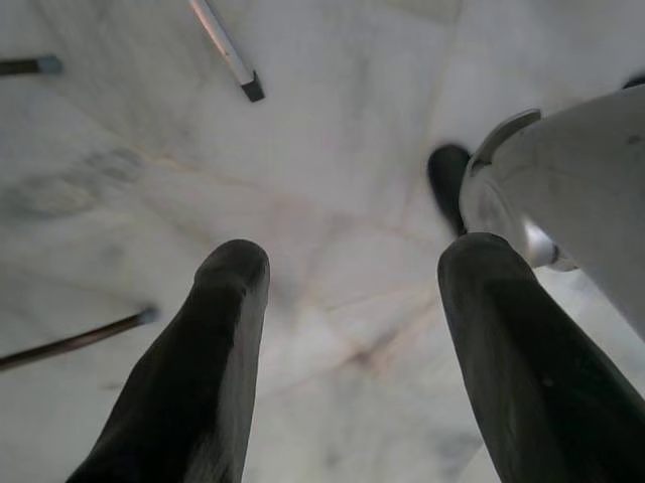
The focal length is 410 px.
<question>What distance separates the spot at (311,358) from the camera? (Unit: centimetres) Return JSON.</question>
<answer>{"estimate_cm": 65.1}</answer>
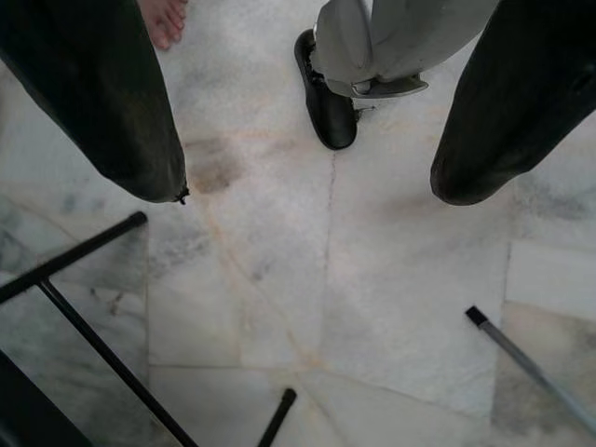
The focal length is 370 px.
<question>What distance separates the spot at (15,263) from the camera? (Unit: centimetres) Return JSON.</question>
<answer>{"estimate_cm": 64.5}</answer>
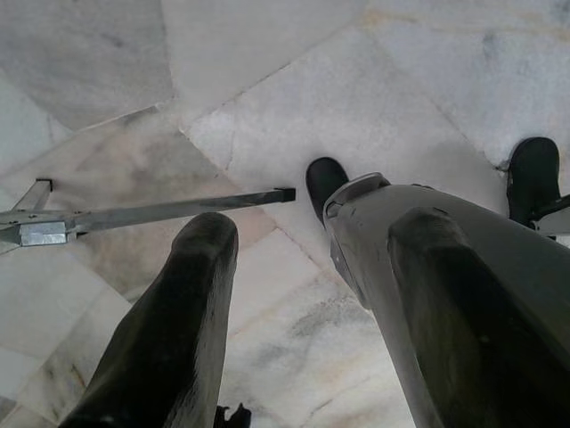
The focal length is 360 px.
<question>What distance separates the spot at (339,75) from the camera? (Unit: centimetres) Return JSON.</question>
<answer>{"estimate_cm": 56.2}</answer>
